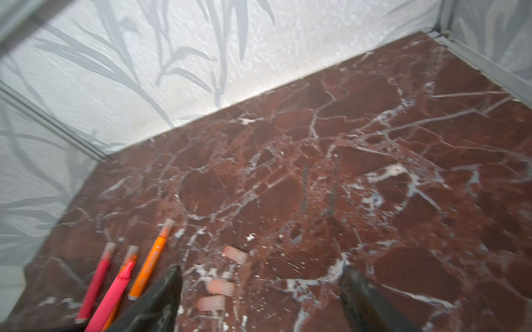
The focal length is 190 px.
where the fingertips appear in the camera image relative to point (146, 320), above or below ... above
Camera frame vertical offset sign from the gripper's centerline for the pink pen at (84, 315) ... down
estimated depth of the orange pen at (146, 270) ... 33.6 centimeters
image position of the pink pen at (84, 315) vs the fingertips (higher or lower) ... lower
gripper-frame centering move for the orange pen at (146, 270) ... 19.9 centimeters to the left and 21.9 centimeters down
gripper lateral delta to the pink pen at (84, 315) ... 31.5 centimeters to the left
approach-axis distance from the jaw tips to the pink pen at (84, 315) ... 13.1 centimeters
